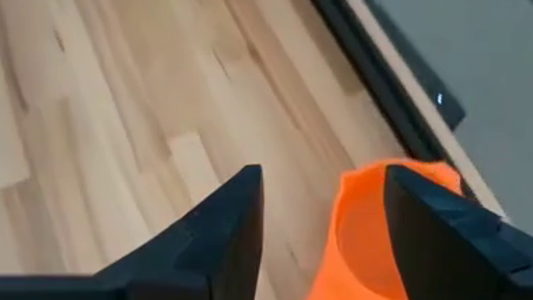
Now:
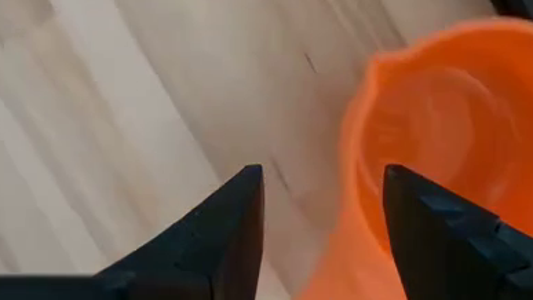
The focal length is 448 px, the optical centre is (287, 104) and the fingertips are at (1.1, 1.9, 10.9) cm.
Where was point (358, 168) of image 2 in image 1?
[337, 237]
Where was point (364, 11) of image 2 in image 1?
[338, 159]
